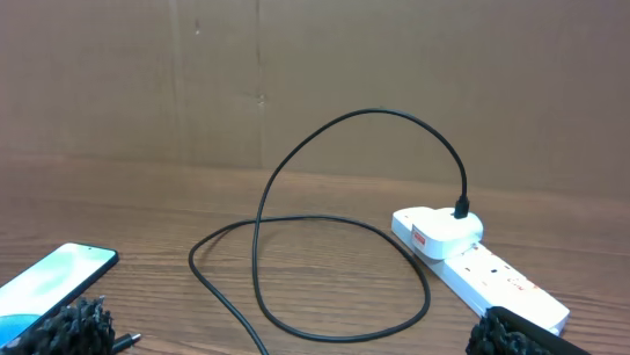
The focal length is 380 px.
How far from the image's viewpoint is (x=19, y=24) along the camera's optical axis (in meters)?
0.610

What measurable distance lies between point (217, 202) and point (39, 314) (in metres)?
0.255

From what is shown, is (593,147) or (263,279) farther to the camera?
(593,147)

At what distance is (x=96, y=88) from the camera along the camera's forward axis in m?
0.636

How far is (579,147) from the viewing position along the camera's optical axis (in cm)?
57.1

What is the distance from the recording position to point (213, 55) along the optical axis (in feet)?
1.933

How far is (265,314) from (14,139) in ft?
2.205

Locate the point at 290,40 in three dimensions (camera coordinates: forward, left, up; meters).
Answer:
(0.567, 0.038, 0.206)

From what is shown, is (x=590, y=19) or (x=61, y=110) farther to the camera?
(x=61, y=110)

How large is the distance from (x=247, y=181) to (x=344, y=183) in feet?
0.513

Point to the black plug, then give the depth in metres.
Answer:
(464,209), 0.395 metres

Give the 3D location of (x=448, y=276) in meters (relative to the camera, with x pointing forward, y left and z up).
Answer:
(0.380, -0.134, -0.100)

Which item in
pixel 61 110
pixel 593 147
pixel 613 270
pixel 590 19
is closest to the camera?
pixel 613 270

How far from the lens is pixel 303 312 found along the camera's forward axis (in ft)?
1.137

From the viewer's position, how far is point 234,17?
1.852 feet

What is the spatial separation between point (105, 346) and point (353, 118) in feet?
1.770

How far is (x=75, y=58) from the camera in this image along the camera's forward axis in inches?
24.42

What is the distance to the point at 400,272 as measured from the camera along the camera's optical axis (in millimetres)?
405
